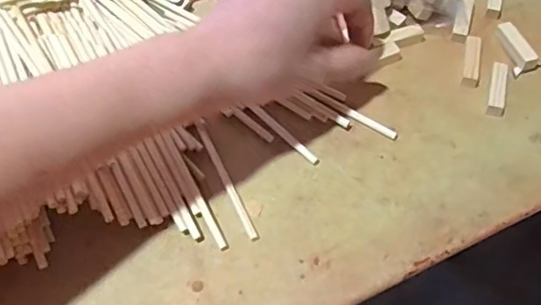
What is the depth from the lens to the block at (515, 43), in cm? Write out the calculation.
Edges: (498, 23), (533, 68)
True size parallel to the image plane ≈ 4.1 cm
Size in pixels = √((533 − 498)² + (68 − 23)²) = 57 px
Focal length ≈ 540 px
Distance = focal length × true size / size in pixels = 540 × 4.1 / 57 = 38.8 cm
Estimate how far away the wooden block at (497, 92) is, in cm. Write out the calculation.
Edges: (501, 62), (494, 116)
True size parallel to the image plane ≈ 3.7 cm
Size in pixels = √((501 − 494)² + (116 − 62)²) = 54 px
Distance = focal length × true size / size in pixels = 540 × 3.7 / 54 = 37.0 cm
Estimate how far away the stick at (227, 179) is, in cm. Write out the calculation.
Edges: (198, 122), (255, 240)
True size parallel to the image plane ≈ 8.4 cm
Size in pixels = √((255 − 198)² + (240 − 122)²) = 131 px
Distance = focal length × true size / size in pixels = 540 × 8.4 / 131 = 34.6 cm
